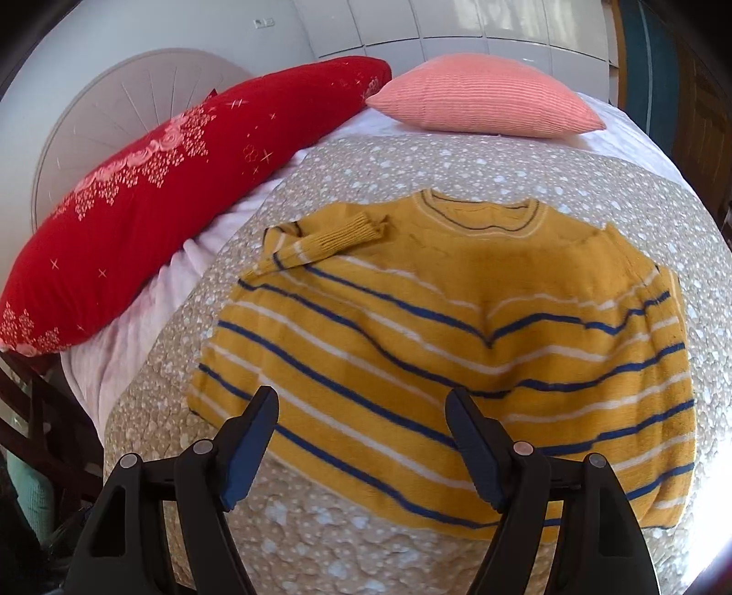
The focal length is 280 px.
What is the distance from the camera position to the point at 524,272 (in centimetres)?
16.3

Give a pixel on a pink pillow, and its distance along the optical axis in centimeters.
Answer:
(485,101), 32.5 centimeters

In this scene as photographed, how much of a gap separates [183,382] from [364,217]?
0.783 feet

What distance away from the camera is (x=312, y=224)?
0.315m

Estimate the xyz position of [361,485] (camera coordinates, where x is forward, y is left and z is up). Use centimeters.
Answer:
(13.9, 0.0, -9.7)

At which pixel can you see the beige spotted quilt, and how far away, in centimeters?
[366,531], 13.8 centimeters

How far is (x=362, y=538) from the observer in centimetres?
13.6

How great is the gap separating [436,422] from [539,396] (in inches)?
2.29

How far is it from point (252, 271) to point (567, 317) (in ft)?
0.777

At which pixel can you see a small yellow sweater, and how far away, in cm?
(458, 330), 15.8 cm

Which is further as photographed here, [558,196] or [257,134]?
[257,134]

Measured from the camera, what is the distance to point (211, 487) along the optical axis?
0.058 m

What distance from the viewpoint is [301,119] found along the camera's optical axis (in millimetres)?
472

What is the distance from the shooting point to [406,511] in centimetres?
12.3

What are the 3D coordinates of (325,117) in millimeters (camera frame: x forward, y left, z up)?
(538, 82, 463)

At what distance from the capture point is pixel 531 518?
0.042m

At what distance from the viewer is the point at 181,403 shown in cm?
22.6

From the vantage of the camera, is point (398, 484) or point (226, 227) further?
point (226, 227)

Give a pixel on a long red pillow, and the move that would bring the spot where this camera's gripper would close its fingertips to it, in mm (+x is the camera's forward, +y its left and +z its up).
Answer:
(160,192), offset (195, 312, 226)

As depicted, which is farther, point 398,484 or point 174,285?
point 174,285

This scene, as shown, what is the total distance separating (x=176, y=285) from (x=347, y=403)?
1.134 feet
